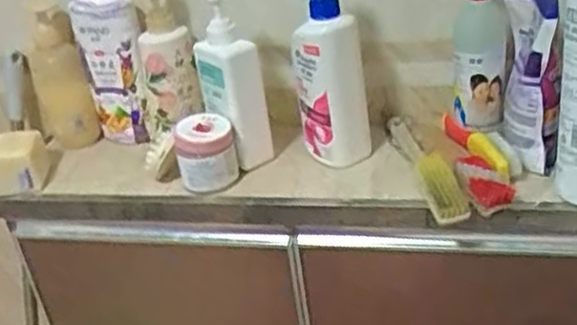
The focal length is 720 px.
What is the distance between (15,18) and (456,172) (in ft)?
2.144

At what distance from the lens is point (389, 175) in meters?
0.836

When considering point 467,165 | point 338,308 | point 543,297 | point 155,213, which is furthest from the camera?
point 338,308

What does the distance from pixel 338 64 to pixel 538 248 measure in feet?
1.016

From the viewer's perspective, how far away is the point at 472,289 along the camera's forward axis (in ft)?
3.553

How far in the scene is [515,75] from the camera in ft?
2.699

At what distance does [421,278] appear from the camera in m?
1.121

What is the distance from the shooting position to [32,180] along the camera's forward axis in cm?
93.5

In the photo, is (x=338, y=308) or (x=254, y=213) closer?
(x=254, y=213)

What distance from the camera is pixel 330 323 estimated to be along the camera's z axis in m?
1.215

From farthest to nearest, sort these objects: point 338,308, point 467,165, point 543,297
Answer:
point 338,308 → point 543,297 → point 467,165

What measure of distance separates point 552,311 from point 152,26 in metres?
0.692

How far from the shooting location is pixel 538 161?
2.615 ft

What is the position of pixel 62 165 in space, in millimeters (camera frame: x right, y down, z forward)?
(-315, 5, 1016)

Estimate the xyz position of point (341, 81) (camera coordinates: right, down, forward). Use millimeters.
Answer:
(64, -97, 855)

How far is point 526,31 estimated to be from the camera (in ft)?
2.665

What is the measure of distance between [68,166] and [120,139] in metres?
0.081

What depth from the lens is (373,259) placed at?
3.750ft

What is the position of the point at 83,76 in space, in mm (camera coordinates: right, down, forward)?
(-283, -118, 1008)

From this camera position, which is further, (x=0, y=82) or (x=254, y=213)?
(x=0, y=82)

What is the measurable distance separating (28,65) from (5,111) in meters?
0.096

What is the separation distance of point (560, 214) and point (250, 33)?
450 millimetres
